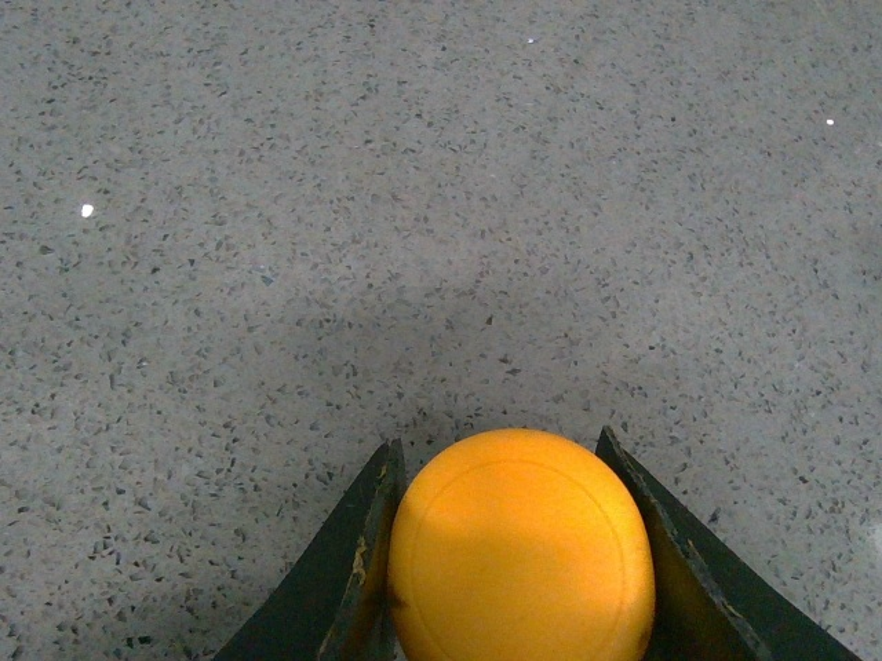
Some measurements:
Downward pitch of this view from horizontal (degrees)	64°
